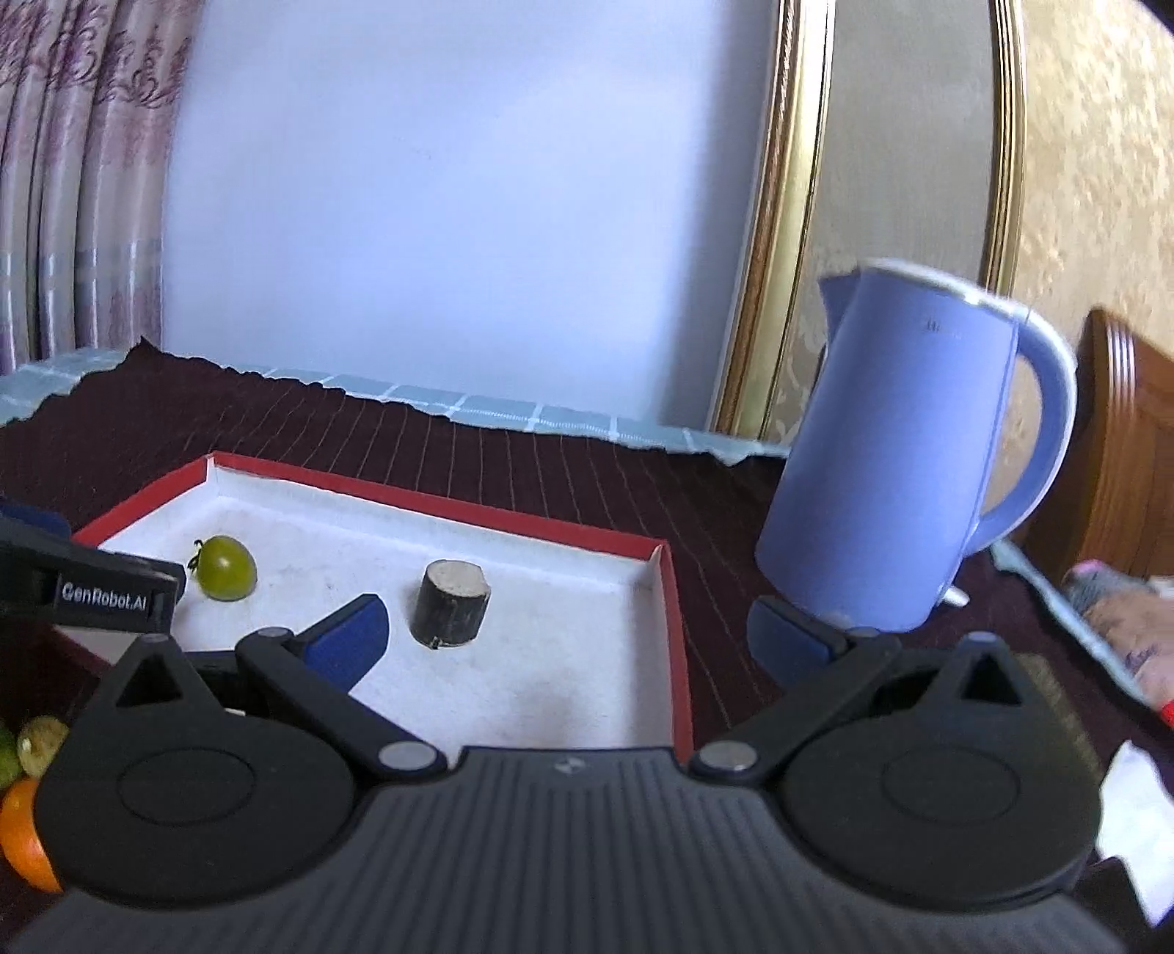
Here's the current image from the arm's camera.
Suppose the blue kettle gets bumped leftward in the photo. Does that move it toward the centre?
yes
If the arm adds an item to the left end of the row formed by the blue kettle and the dark cylindrical chunk, which one does it go next to, the dark cylindrical chunk or the blue kettle?
the dark cylindrical chunk
